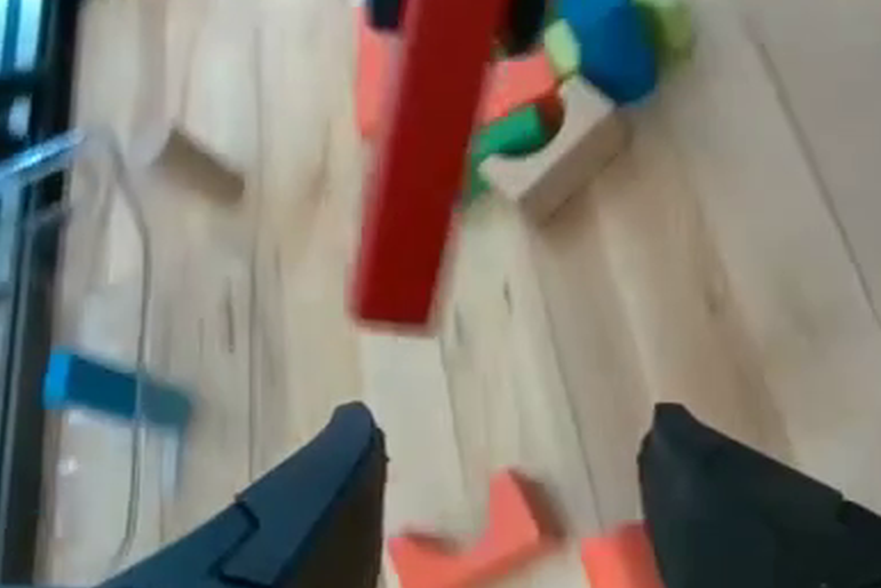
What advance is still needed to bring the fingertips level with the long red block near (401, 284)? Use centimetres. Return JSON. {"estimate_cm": 2.0}
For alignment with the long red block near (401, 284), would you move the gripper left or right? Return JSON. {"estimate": "left"}
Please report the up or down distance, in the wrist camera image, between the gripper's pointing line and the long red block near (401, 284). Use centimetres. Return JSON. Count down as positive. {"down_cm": -1.9}
